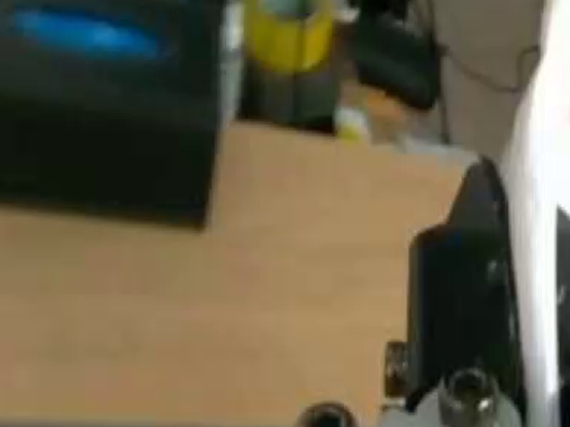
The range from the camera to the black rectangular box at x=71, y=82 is 56.3 centimeters.
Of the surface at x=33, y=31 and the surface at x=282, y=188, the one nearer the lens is the surface at x=33, y=31.
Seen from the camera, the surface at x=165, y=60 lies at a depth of 60.1 centimeters.
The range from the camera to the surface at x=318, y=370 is 57.0 centimeters.
